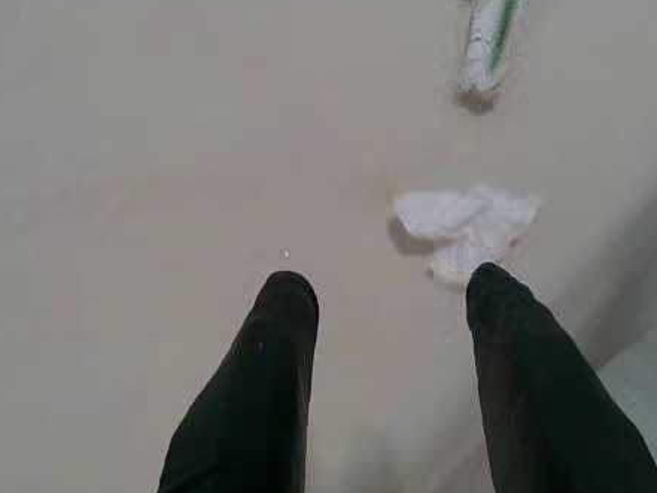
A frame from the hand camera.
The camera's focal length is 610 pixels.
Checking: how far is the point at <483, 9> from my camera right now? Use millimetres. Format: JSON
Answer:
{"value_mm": 368}
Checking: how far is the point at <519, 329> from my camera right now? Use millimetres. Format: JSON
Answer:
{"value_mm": 82}
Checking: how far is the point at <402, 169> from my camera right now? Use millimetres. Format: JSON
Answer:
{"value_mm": 335}
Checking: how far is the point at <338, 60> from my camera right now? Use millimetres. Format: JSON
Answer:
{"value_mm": 376}
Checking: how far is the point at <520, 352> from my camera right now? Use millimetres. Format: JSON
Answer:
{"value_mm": 78}
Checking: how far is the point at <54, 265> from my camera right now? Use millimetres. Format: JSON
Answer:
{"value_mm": 353}
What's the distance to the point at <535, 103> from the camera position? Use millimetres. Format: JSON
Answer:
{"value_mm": 339}
